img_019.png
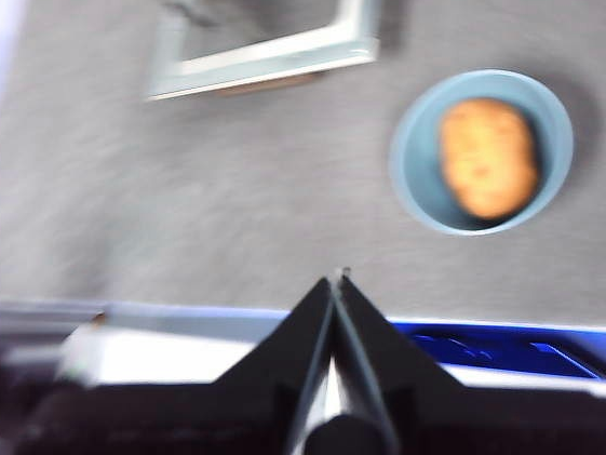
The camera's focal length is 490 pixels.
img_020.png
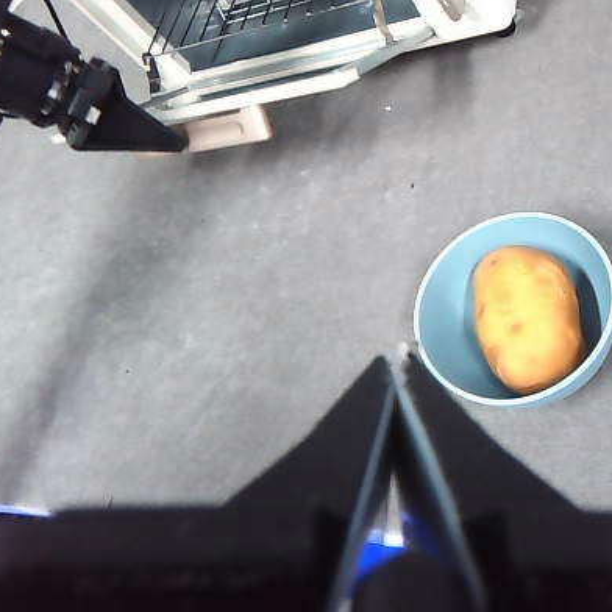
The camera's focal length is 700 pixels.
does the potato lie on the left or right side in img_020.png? right
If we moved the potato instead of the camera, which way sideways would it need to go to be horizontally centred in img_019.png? left
